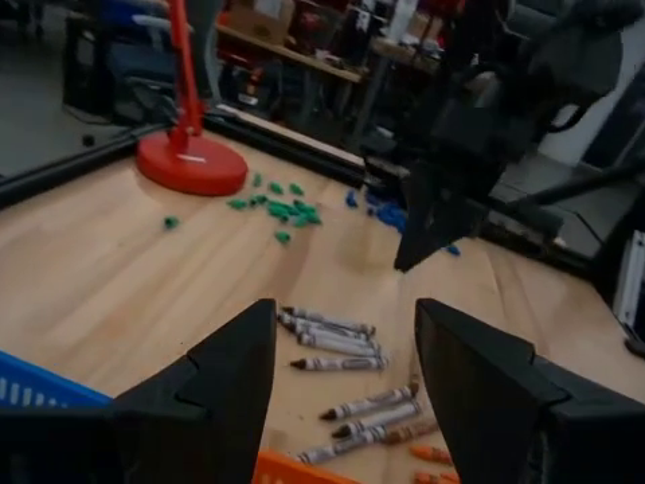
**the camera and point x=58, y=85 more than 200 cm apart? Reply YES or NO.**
YES

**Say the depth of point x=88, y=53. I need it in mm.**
2614 mm

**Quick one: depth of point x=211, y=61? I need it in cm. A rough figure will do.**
217 cm

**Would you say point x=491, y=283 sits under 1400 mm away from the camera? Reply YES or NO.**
YES

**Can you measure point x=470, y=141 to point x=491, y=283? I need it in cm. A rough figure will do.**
34 cm

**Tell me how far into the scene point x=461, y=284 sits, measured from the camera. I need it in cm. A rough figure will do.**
58 cm

